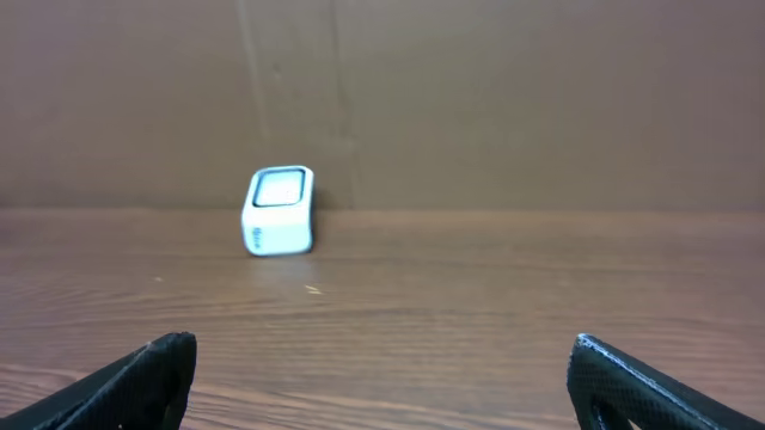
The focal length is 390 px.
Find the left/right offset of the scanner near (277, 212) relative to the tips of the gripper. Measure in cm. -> 13.9 cm left
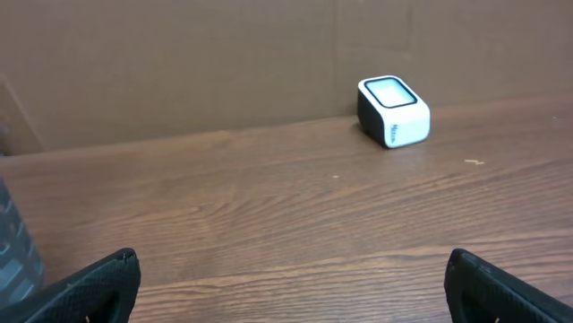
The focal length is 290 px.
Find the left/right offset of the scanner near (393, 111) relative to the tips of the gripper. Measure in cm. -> 17.1 cm right
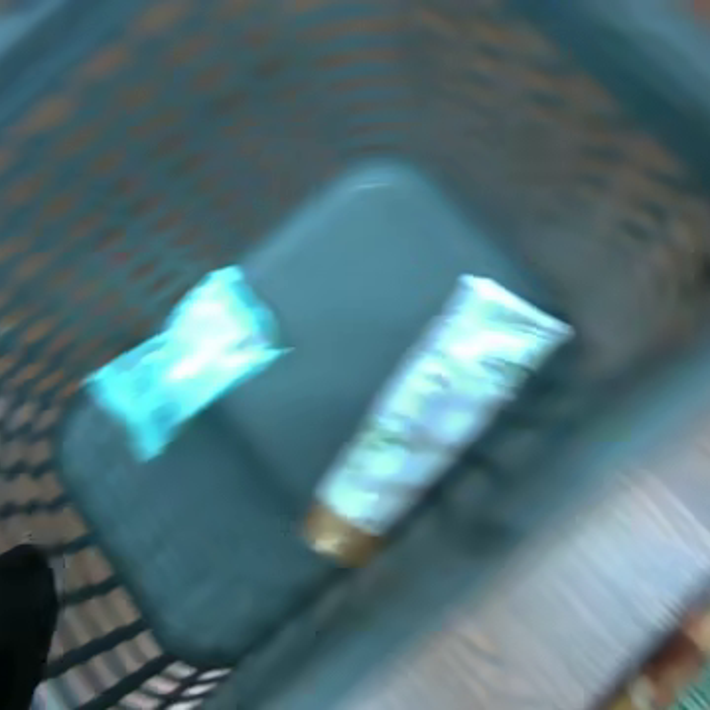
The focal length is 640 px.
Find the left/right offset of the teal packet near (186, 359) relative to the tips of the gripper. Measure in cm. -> 14.1 cm left
